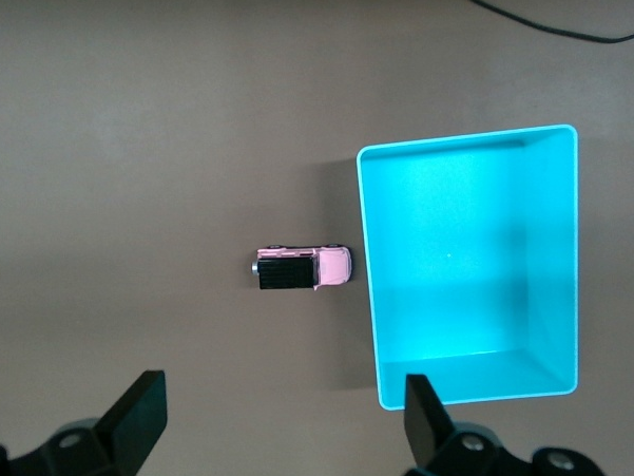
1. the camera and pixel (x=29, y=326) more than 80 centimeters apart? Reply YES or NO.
NO
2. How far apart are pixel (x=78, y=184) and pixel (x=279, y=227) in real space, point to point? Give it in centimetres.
28.8 centimeters
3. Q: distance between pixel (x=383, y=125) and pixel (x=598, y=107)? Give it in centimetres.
28.2 centimeters
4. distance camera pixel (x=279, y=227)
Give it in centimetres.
57.1 centimeters
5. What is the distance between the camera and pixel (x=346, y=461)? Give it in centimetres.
63.0 centimeters
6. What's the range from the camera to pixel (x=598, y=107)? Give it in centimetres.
53.0 centimeters
